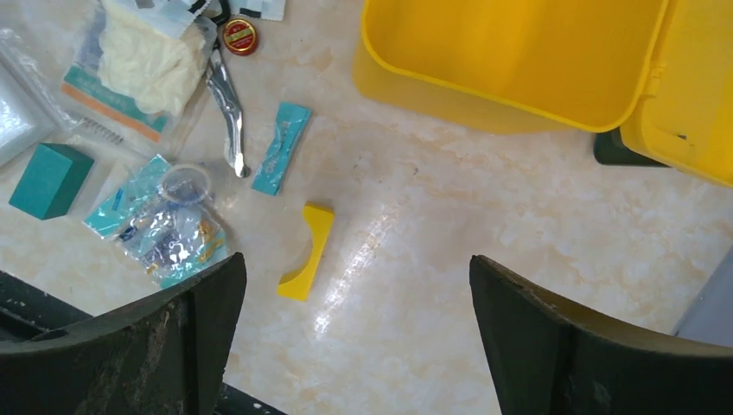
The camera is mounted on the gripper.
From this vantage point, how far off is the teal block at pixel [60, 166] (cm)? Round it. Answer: 26 cm
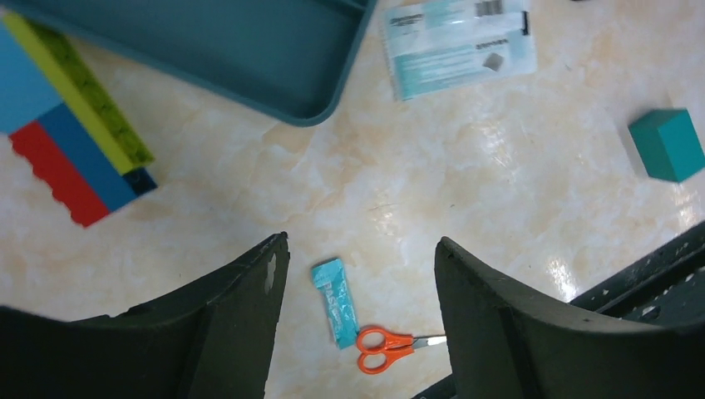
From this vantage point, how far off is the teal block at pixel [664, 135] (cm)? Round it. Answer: 25 cm
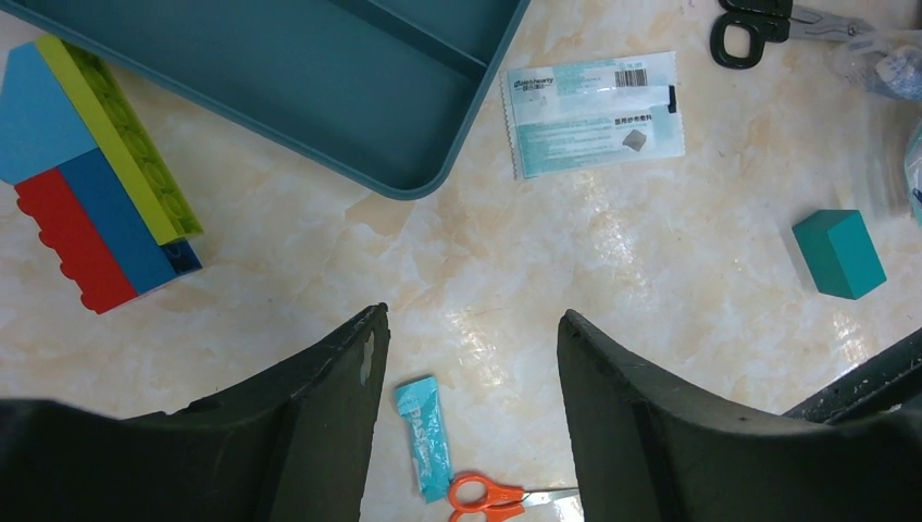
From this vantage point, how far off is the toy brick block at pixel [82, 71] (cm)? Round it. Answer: 20 cm
